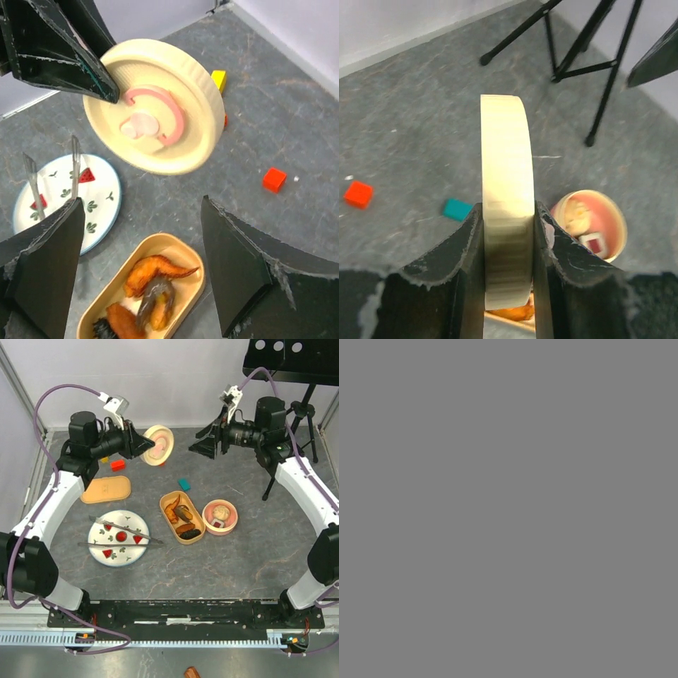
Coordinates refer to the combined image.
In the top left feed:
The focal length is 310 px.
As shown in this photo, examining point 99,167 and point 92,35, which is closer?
point 92,35

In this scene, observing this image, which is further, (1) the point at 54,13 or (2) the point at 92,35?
(2) the point at 92,35

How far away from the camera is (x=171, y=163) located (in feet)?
0.881

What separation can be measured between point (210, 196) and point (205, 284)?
0.453 feet

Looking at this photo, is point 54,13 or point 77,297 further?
point 77,297

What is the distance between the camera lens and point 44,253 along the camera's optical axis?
8.8 cm

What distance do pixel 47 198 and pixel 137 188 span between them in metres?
0.170

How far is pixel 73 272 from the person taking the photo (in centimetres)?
12.4

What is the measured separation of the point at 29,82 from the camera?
23.3 centimetres

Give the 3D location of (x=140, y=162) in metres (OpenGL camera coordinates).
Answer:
(-0.026, 0.006, -0.278)

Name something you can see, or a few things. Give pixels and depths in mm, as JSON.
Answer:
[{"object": "oval lunch box", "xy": [180, 244], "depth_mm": 425}]

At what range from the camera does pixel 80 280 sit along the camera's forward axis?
46.4 centimetres

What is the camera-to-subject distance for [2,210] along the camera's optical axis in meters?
0.564

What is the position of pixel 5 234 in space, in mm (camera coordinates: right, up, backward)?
(-300, -120, -534)

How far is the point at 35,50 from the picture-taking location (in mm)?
221

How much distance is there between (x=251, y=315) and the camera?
83 mm

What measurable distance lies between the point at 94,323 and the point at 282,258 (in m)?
0.400

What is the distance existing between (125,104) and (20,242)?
169mm
